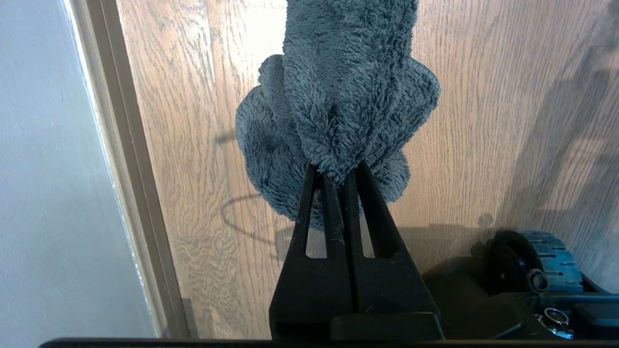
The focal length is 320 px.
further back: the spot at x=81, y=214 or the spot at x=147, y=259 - the spot at x=147, y=259
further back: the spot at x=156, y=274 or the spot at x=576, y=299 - the spot at x=156, y=274
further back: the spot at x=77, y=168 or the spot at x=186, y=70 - the spot at x=186, y=70
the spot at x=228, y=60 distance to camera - 45.9 cm
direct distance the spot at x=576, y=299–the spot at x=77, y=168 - 65.5 cm
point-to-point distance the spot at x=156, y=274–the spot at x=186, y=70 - 35.4 cm
